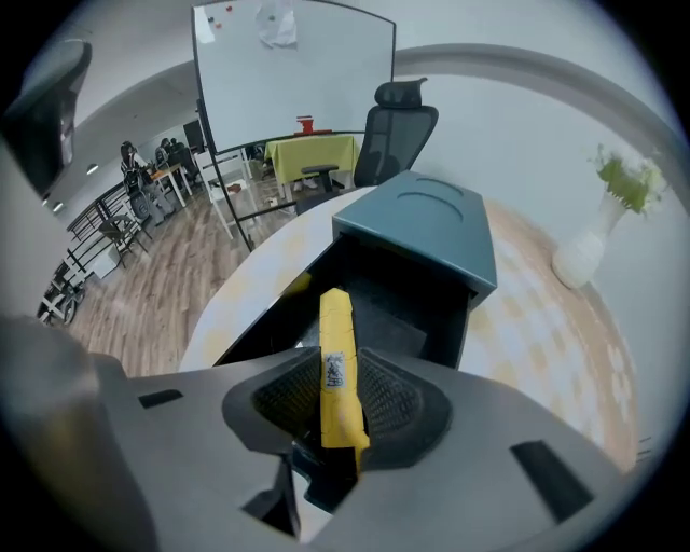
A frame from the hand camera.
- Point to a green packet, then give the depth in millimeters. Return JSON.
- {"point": null, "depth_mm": null}
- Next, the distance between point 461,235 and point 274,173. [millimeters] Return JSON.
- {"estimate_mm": 3765}
